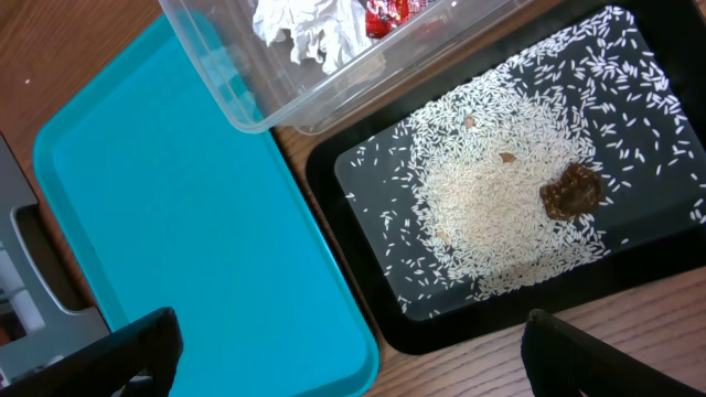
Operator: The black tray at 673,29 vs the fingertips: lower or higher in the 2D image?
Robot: Higher.
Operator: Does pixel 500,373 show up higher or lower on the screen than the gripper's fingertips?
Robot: Lower.
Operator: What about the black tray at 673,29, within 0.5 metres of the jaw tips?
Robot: Yes.
